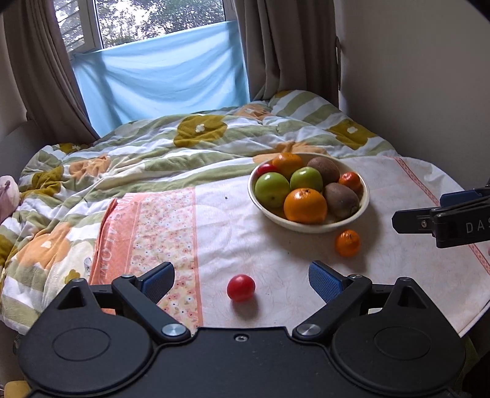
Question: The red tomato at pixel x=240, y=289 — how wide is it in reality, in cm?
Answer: I'd say 3 cm.

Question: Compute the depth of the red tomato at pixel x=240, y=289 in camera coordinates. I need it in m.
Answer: I'd estimate 0.25 m.

